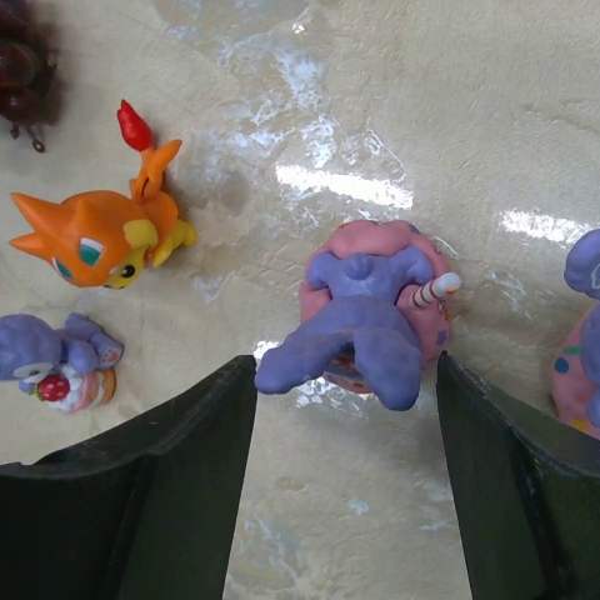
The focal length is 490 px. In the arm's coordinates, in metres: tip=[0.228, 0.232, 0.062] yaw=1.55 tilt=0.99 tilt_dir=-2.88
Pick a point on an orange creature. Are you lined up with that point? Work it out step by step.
Orange creature: pixel (101, 236)
Going straight down, the gripper lands at: (344, 366)
Gap right in the image ≈ -0.093 m
Gap up in the image ≈ 0.045 m
Image right, in the arm's axes = (cos(yaw), sin(yaw)) = (cos(1.55), sin(1.55)) = (0.021, 1.000)
Image up, in the arm's axes = (-sin(yaw), cos(yaw)) = (-1.000, 0.021)
Move = gap right * image right + gap up * image up = -0.093 * (0.021, 1.000) + 0.045 * (-1.000, 0.021) = (-0.047, -0.092) m
Target = tip + move = (0.228, 0.232) + (-0.047, -0.092) = (0.181, 0.140) m
Distance to move = sqrt((-0.047)^2 + (-0.092)^2) = 0.103 m
Lined up (within 0.02 m)? 0.103 >= 0.02, so no
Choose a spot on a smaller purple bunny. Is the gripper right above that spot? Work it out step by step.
Smaller purple bunny: pixel (15, 349)
Going straight down, the gripper lands at: (344, 366)
Gap right in the image ≈ -0.146 m
Gap up in the image ≈ 0.003 m
Image right, in the arm's axes = (cos(yaw), sin(yaw)) = (cos(1.55), sin(1.55)) = (0.021, 1.000)
Image up, in the arm's axes = (-sin(yaw), cos(yaw)) = (-1.000, 0.021)
Move = gap right * image right + gap up * image up = -0.146 * (0.021, 1.000) + 0.003 * (-1.000, 0.021) = (-0.006, -0.146) m
Target = tip + move = (0.228, 0.232) + (-0.006, -0.146) = (0.222, 0.086) m
Distance to move = sqrt((-0.006)^2 + (-0.146)^2) = 0.146 m
Lined up (within 0.02 m)? 0.146 >= 0.02, so no
